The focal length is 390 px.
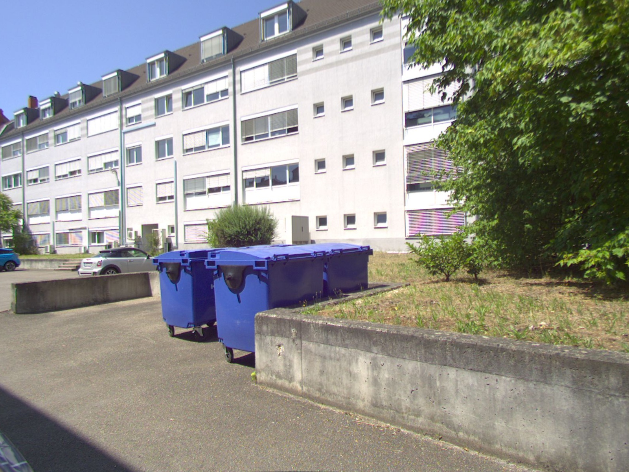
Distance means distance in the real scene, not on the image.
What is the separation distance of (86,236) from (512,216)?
1349 inches

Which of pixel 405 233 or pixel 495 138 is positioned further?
pixel 405 233

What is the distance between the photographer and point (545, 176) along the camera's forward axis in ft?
20.6

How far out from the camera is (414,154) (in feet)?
62.5

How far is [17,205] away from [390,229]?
127 feet

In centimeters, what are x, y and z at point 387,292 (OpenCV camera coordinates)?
(102, 76, 555)

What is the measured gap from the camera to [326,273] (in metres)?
4.98

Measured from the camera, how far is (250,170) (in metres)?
24.0

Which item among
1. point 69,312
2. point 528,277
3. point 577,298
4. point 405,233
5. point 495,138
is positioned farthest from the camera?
point 405,233

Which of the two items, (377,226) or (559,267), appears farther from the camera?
(377,226)

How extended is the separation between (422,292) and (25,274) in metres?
25.5

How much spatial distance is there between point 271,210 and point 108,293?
1415 centimetres

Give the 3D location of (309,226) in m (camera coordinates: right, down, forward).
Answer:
(-0.22, -0.37, 15.84)

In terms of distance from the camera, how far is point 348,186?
68.1 ft

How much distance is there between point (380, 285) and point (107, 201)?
3102 centimetres

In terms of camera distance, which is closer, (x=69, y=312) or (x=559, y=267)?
(x=559, y=267)

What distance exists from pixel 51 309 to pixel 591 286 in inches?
392

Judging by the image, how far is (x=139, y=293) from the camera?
1020 centimetres

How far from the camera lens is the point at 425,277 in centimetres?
710

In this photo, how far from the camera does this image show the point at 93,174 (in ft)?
105

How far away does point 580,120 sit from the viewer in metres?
4.29

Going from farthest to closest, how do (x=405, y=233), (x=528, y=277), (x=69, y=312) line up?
(x=405, y=233), (x=69, y=312), (x=528, y=277)

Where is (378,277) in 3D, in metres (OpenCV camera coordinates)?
(1.12, 0.70, 6.99)
